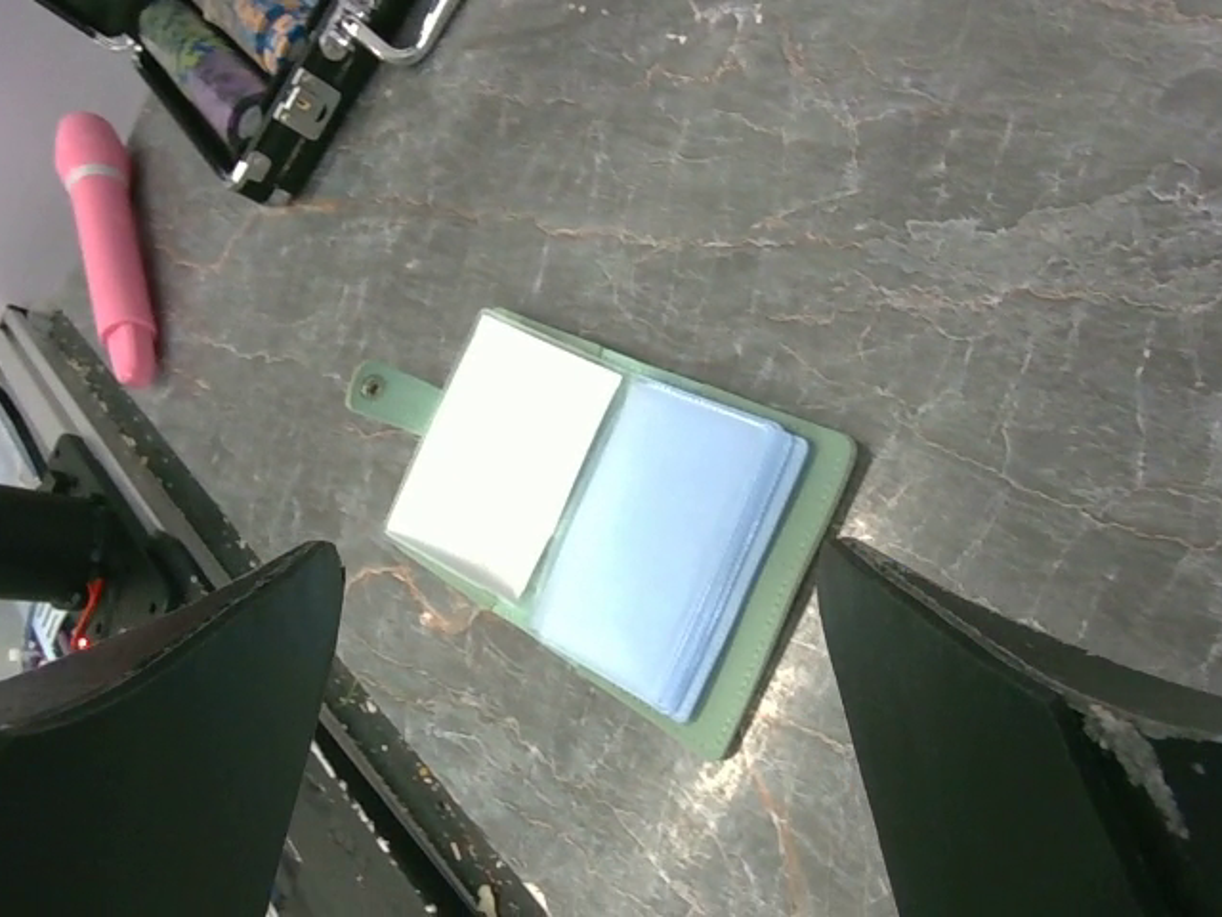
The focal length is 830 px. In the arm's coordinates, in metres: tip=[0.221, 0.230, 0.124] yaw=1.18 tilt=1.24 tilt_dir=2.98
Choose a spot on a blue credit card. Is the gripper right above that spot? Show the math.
Blue credit card: at (674, 541)
Going straight down, the gripper lands at: (799, 610)
Offset right in the image ≈ -0.036 m
Offset up in the image ≈ 0.023 m
Image right, in the arm's axes = (cos(yaw), sin(yaw)) = (cos(1.18), sin(1.18)) = (0.381, 0.925)
Image up, in the arm's axes = (-sin(yaw), cos(yaw)) = (-0.925, 0.381)
Move = offset right · image right + offset up · image up = -0.036 · (0.381, 0.925) + 0.023 · (-0.925, 0.381) = (-0.035, -0.025) m
Target = tip + move = (0.221, 0.230) + (-0.035, -0.025) = (0.186, 0.205) m
Length of the move = √((-0.035)² + (-0.025)²) = 0.043 m
Lined up (within 0.02 m)? 0.043 ≥ 0.02, so no
